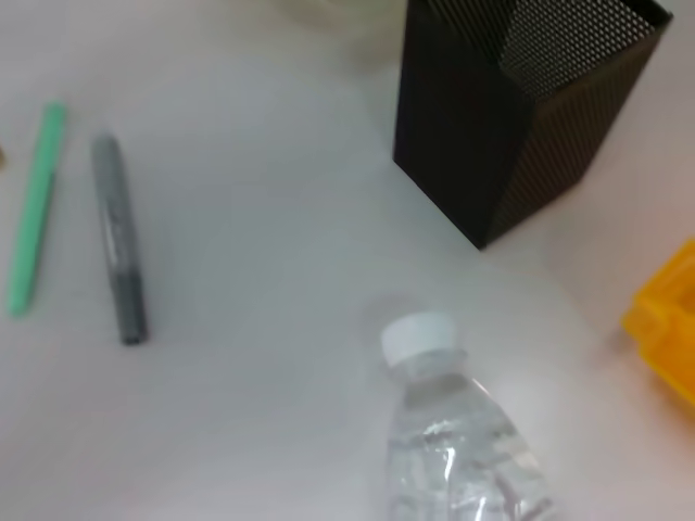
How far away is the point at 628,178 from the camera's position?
342 millimetres

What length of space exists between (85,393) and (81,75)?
187mm

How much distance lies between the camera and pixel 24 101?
0.367m

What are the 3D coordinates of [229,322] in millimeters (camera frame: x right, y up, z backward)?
(-58, -29, -307)

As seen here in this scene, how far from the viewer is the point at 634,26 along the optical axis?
0.847 feet

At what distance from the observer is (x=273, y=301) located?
1.023 feet

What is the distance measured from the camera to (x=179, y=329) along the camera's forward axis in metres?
0.306

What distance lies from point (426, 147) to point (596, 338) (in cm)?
11.8

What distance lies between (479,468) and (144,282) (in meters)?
0.175

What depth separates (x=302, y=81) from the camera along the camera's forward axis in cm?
37.3

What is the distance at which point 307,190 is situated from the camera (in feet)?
1.115

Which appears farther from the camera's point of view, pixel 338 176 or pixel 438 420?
pixel 338 176

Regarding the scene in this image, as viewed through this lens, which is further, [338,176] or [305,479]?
[338,176]

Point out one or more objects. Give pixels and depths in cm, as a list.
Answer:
- green stick (33,206): 32.4 cm
- grey stick (118,250): 31.2 cm
- pen holder (521,98): 22.9 cm
- trash can (669,316): 24.1 cm

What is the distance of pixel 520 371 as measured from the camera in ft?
0.972

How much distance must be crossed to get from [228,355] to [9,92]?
0.672ft

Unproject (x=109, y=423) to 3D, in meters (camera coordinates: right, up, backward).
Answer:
(-0.106, -0.070, -0.286)

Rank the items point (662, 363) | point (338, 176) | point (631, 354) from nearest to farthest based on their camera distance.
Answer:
point (662, 363) → point (631, 354) → point (338, 176)
